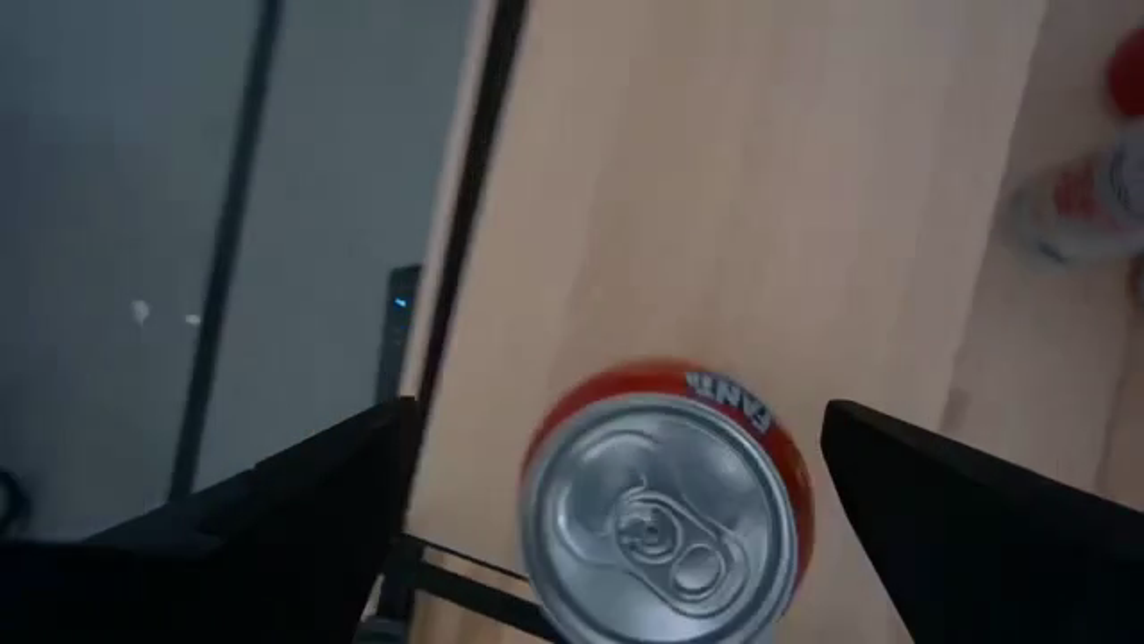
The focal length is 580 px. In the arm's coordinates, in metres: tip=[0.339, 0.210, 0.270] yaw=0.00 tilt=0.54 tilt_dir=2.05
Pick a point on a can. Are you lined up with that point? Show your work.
Can: pixel (1078, 204)
Where the gripper would land: (686, 413)
Offset right in the image: about 0.178 m
Offset up in the image: about 0.096 m
Image right, in the arm's axes = (cos(yaw), sin(yaw)) = (cos(0.00), sin(0.00)) = (1.000, 0.000)
Image up, in the arm's axes = (-sin(yaw), cos(yaw)) = (0.000, 1.000)
Move = offset right * image right + offset up * image up = 0.178 * (1.000, 0.000) + 0.096 * (0.000, 1.000) = (0.178, 0.096) m
Goal = tip + move = (0.339, 0.210) + (0.178, 0.096) = (0.517, 0.306) m
Distance to move = sqrt(0.178^2 + 0.096^2) = 0.202 m
Lined up (within 0.02 m)? 0.202 >= 0.02, so no
